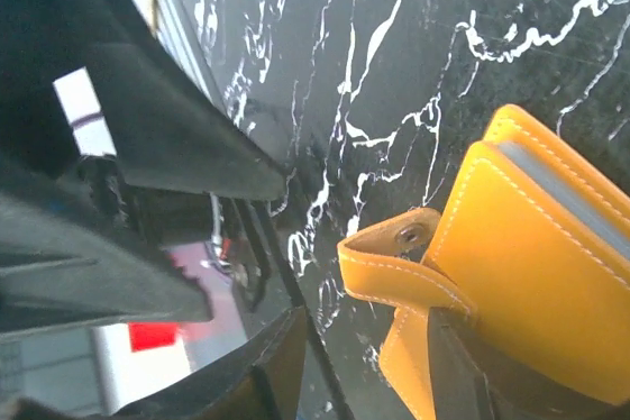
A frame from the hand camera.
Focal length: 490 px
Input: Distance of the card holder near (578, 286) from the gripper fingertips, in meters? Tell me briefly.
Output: The separation between the fingertips and the card holder near (578, 286) measures 0.063 meters.
